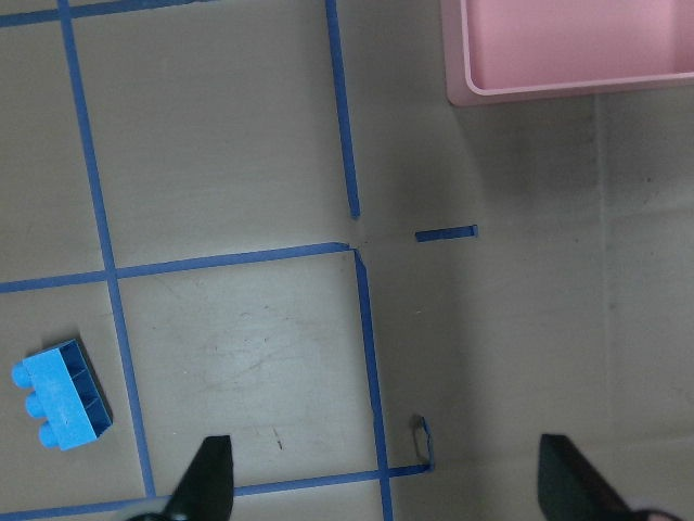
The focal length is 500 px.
1. What is the depth value of the blue block (mm)?
470 millimetres
2. How long is the blue block in actual size (mm)?
96 millimetres
